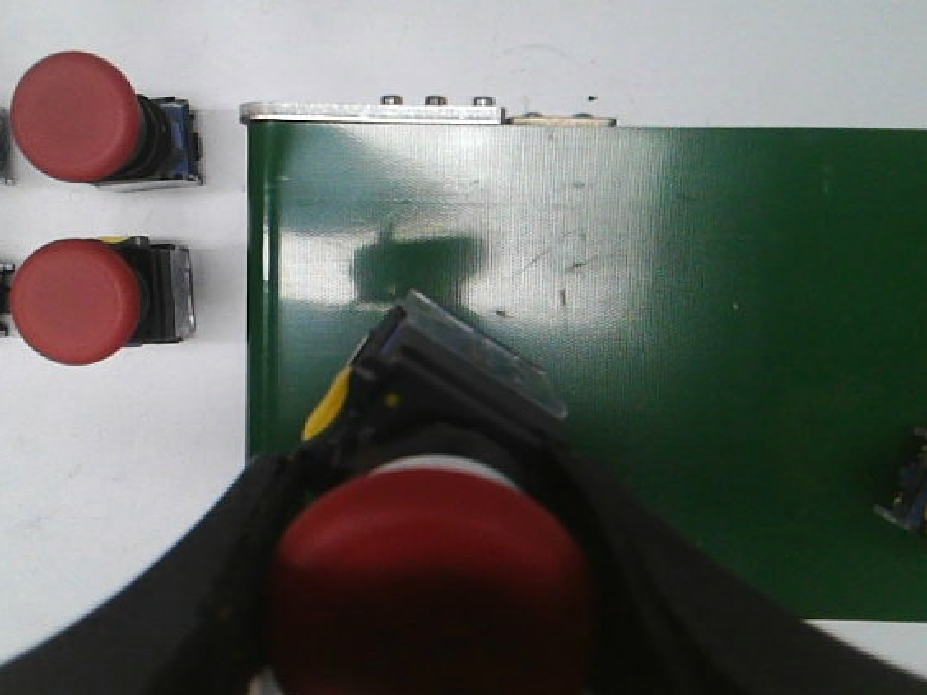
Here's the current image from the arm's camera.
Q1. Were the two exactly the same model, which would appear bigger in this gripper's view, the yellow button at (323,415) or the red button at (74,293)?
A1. the yellow button

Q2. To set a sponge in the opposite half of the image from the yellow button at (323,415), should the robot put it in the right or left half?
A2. right

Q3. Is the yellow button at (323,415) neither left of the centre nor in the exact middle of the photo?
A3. no

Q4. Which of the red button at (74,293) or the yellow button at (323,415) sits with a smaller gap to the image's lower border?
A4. the yellow button

